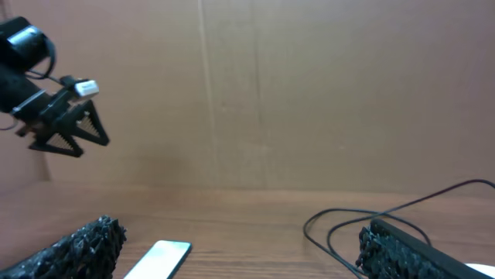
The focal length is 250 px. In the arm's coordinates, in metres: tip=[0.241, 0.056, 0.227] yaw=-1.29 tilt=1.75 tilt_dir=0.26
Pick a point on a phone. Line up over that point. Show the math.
Phone: at (158, 264)
Going straight down, the gripper lands: below the picture
Error right in the picture ≈ -0.171 m
Error up in the picture ≈ 0.270 m
Picture right, in the arm's axes = (cos(yaw), sin(yaw)) = (cos(-1.29), sin(-1.29)) = (0.277, -0.961)
Picture up, in the arm's axes = (-sin(yaw), cos(yaw)) = (0.961, 0.277)
Move = error right × picture right + error up × picture up = -0.171 × (0.277, -0.961) + 0.270 × (0.961, 0.277) = (0.212, 0.239) m
New position = tip + move = (0.241, 0.056) + (0.212, 0.239) = (0.453, 0.295) m
Length of the move = √(0.212² + 0.239²) = 0.319 m
Lined up before moving (within 0.02 m)? 0.319 ≥ 0.02, so no
